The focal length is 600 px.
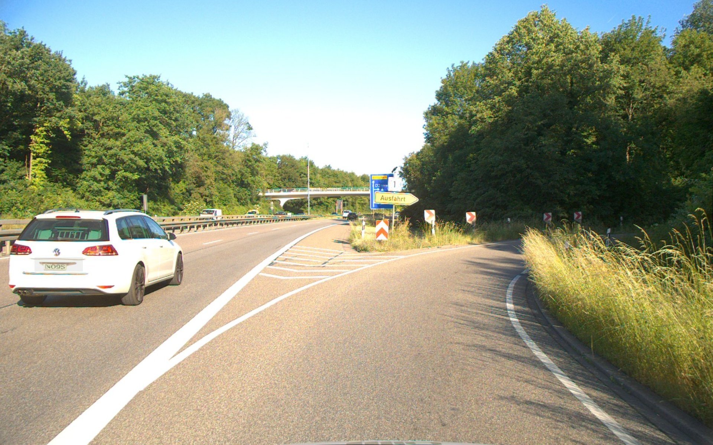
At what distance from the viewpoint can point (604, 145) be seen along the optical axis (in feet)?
142

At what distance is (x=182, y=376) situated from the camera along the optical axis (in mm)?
5643

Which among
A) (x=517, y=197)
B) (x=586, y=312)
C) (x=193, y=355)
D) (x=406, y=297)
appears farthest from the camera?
(x=517, y=197)

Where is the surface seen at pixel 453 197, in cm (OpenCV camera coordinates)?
(839, -185, 5482)

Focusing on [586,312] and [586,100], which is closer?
[586,312]

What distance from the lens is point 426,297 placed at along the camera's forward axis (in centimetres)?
1172

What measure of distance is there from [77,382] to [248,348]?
193 cm

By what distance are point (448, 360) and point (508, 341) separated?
150cm

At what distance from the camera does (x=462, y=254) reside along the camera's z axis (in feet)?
78.6

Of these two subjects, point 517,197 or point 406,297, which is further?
point 517,197

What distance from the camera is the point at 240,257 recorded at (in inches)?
764

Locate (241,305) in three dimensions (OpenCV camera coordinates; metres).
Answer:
(-1.98, 1.35, 9.86)

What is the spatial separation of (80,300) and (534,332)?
6065 millimetres

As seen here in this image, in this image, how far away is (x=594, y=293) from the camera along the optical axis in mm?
7172

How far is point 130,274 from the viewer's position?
29.5 ft

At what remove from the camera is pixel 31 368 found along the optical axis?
18.9 ft

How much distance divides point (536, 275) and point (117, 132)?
7226 centimetres

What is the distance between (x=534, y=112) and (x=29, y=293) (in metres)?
41.0

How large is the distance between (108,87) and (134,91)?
17.3 ft

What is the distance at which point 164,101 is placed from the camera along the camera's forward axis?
7930cm

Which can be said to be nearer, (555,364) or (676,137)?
(555,364)

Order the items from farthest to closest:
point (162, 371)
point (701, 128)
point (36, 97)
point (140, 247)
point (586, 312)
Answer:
point (36, 97)
point (701, 128)
point (140, 247)
point (586, 312)
point (162, 371)

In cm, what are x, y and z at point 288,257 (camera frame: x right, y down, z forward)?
(-243, 123, 1985)
